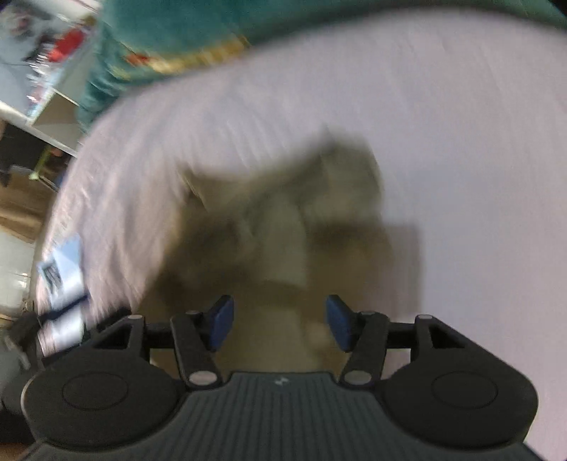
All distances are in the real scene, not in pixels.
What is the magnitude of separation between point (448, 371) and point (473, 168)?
0.799 ft

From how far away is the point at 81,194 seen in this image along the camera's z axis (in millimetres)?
474

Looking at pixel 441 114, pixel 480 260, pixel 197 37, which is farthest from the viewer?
pixel 197 37

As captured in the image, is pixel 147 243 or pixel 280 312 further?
pixel 147 243

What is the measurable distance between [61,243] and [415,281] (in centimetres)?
69.6

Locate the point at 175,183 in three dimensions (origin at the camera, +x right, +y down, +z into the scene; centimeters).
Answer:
(-15.8, -8.6, 34.7)

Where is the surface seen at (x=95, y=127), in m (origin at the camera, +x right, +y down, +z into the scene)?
(-0.533, -0.325, 0.540)

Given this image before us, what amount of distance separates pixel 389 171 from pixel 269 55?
281mm

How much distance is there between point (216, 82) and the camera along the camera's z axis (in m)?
0.372

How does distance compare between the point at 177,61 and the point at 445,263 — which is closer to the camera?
the point at 445,263

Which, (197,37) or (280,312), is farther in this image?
(197,37)

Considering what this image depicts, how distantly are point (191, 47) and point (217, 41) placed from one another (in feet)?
0.159

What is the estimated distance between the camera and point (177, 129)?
0.377 m

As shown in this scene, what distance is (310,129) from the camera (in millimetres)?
288

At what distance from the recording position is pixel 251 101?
332mm

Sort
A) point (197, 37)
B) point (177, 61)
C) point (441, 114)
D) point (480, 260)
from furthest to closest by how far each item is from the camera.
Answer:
1. point (177, 61)
2. point (197, 37)
3. point (441, 114)
4. point (480, 260)

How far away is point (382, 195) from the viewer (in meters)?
0.242

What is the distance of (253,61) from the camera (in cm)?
35.3

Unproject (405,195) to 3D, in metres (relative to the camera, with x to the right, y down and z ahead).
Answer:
(0.115, -0.047, 0.234)

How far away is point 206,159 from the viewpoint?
0.335m

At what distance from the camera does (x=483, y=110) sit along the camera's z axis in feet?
0.700

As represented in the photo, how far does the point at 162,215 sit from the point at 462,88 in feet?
1.430

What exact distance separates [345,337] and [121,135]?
1.939 feet
